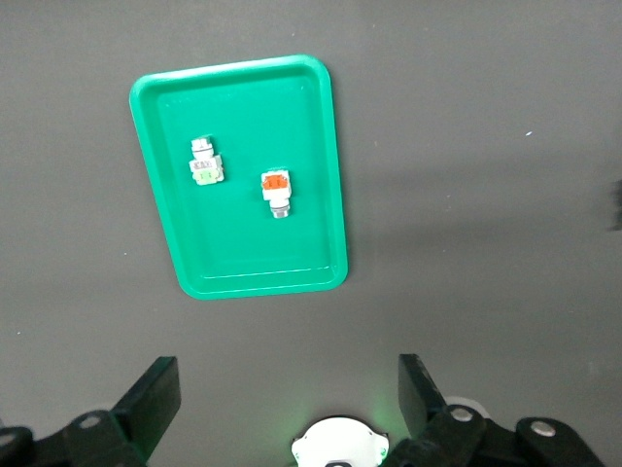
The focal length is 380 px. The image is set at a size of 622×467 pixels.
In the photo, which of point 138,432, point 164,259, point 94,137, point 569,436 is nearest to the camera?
point 569,436

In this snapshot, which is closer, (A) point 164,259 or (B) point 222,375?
(A) point 164,259

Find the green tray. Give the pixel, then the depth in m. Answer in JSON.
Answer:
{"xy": [254, 253], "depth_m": 0.596}

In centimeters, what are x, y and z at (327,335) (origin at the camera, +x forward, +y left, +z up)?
(64.9, -2.3, -16.8)

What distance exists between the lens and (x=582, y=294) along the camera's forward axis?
601 mm

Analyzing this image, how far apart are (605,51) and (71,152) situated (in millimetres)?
735

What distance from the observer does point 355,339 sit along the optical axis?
65.0 cm

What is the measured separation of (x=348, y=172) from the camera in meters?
0.543

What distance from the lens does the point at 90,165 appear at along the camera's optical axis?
552 millimetres

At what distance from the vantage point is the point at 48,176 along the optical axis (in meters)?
0.561

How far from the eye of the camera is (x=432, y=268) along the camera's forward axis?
594 millimetres

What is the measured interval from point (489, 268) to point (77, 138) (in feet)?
2.125

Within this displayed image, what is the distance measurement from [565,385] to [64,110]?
92.9cm

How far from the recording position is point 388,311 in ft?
2.058

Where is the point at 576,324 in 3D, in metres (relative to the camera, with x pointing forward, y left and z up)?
(0.623, -0.439, -0.145)

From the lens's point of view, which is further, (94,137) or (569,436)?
(94,137)

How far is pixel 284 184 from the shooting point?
52.4 cm

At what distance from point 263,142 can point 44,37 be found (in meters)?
0.314
